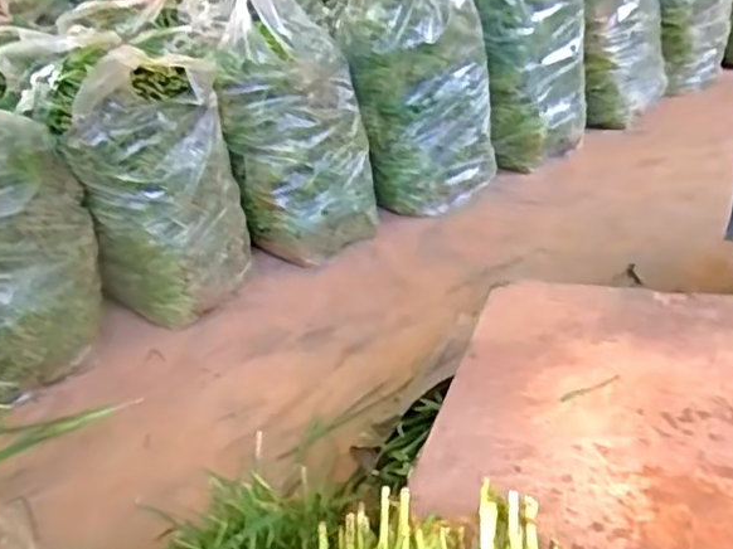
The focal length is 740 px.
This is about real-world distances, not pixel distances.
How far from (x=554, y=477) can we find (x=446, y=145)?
48.14 inches

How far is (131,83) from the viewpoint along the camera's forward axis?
1246mm

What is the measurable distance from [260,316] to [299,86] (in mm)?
462

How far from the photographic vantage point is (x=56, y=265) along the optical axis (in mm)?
1287

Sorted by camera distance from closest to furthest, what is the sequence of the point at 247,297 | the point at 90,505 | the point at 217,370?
the point at 90,505
the point at 217,370
the point at 247,297

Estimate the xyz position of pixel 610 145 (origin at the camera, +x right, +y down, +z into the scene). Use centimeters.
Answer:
(64.6, -34.2, 198.6)

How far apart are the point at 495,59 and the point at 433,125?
24.2cm

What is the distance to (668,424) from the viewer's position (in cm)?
57.8

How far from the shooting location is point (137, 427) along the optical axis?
4.041 ft

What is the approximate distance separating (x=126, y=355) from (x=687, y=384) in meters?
1.049

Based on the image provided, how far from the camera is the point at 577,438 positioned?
57.8cm

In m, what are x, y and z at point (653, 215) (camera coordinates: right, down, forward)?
(0.621, -0.127, 1.625)

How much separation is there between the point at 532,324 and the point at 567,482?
20.7 centimetres

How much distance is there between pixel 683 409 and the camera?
0.590 m

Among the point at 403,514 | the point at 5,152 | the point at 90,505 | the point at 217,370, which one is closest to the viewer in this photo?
the point at 403,514

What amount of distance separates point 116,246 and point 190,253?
0.134m

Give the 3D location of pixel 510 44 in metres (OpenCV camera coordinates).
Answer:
(0.335, -0.535, 1.741)

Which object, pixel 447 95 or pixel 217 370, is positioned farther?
pixel 447 95

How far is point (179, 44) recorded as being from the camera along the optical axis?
5.045 ft

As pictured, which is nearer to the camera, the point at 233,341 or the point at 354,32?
the point at 233,341

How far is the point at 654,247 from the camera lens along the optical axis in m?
1.513

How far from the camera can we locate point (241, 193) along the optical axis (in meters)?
1.547
